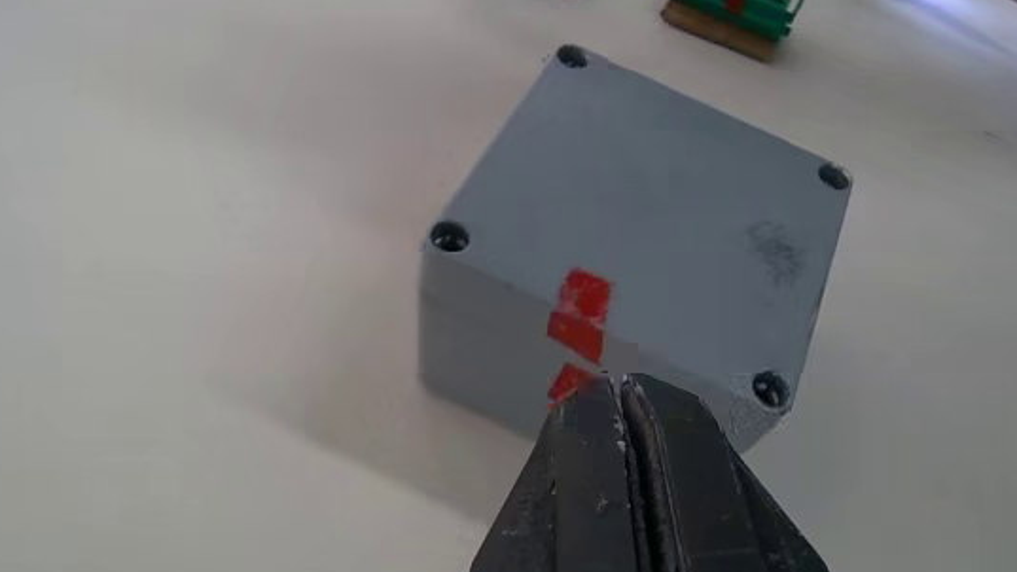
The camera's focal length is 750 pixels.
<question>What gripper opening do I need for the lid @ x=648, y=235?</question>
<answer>That'd be about 7.5 centimeters.</answer>
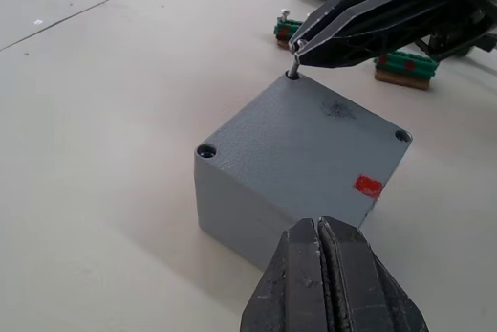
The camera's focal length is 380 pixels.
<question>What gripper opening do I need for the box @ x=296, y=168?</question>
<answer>That'd be about 7.0 centimeters.</answer>
